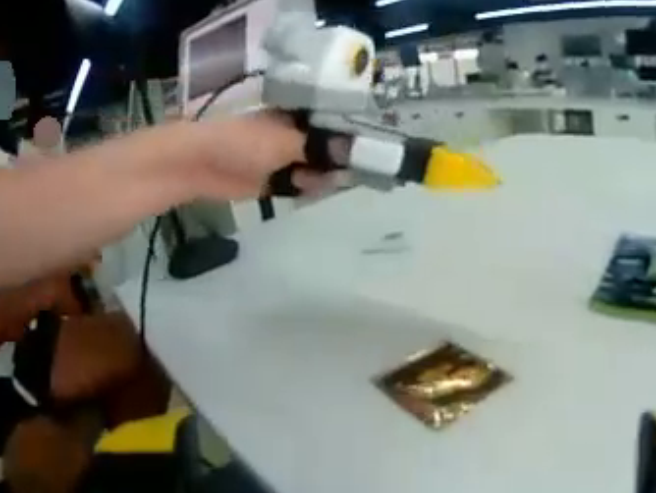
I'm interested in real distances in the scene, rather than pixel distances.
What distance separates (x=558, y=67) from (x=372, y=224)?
14.712 ft

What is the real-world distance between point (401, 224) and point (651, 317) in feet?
1.08

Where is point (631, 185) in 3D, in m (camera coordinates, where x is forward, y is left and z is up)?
(0.492, -0.451, 0.094)

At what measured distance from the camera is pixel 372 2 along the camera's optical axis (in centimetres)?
455.1

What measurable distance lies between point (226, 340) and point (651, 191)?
22.80 inches

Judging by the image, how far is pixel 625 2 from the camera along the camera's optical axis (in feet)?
10.15

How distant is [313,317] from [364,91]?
0.19m

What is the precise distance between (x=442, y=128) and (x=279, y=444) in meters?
2.85

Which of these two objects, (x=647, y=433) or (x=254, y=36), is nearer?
(x=647, y=433)

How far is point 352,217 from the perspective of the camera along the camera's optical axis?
0.59 meters

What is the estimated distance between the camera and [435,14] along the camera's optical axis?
4371 millimetres

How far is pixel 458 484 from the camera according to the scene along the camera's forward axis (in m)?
0.16

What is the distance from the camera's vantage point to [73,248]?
25.8cm

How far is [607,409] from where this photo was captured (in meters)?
0.17

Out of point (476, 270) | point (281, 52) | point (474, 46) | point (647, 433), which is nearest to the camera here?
point (647, 433)

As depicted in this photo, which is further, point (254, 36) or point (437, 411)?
point (254, 36)

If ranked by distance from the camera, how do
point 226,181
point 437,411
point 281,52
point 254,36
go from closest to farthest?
point 437,411 < point 281,52 < point 226,181 < point 254,36

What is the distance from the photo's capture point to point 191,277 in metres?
0.48

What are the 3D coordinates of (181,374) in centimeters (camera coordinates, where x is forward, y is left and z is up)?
(29.8, 11.8, -9.7)

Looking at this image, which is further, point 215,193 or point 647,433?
point 215,193

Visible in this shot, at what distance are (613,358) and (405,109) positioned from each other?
304.2 cm

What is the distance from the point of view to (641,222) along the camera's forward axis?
36.9cm

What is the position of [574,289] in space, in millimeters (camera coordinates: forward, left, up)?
(287, -196, -36)
